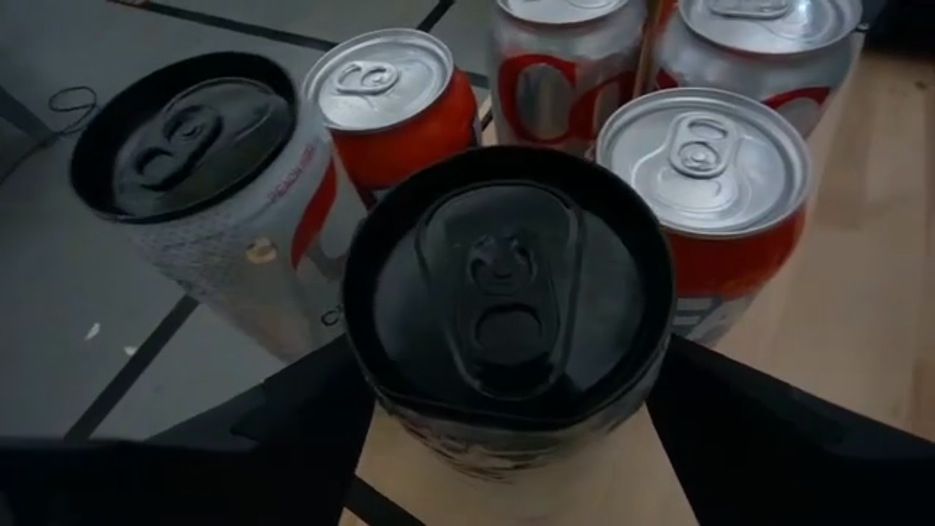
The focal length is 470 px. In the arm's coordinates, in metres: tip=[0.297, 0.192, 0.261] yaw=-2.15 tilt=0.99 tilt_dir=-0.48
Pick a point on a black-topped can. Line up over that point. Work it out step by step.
Black-topped can: at (504, 307)
Going straight down, the gripper lands at: (514, 350)
Gap right in the picture ≈ 0.000 m
Gap up in the picture ≈ -0.007 m (measured in the arm's xy plane; from this camera angle, the point appears above the landing spot)
Picture right, in the arm's axes = (cos(yaw), sin(yaw)) = (cos(-2.15), sin(-2.15)) = (-0.547, -0.837)
Picture up, in the arm's axes = (-sin(yaw), cos(yaw)) = (0.837, -0.547)
Move = gap right · picture right + gap up · picture up = 0.000 · (-0.547, -0.837) + (-0.007) · (0.837, -0.547) = (-0.006, 0.004) m
New position = tip + move = (0.297, 0.192) + (-0.006, 0.004) = (0.291, 0.196) m
Length of the move = √((-0.006)² + 0.004²) = 0.007 m
Lined up already (within 0.02 m)? 0.007 < 0.02, so yes
